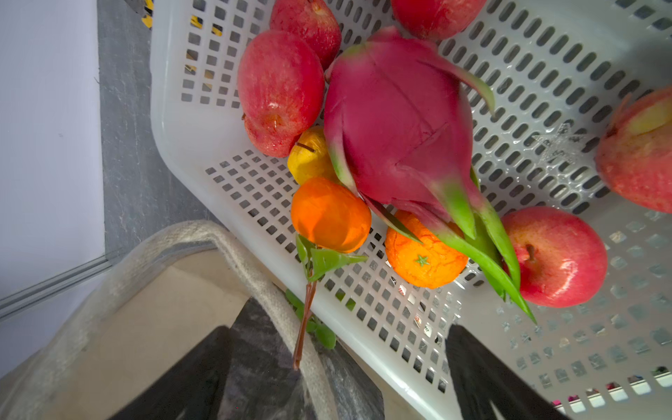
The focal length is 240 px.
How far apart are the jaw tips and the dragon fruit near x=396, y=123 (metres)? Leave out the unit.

0.10

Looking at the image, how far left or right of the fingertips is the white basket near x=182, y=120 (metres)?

0.13 left

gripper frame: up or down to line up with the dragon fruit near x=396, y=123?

up

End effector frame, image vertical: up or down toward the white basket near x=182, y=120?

up

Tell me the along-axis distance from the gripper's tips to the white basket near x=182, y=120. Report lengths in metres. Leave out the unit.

0.14

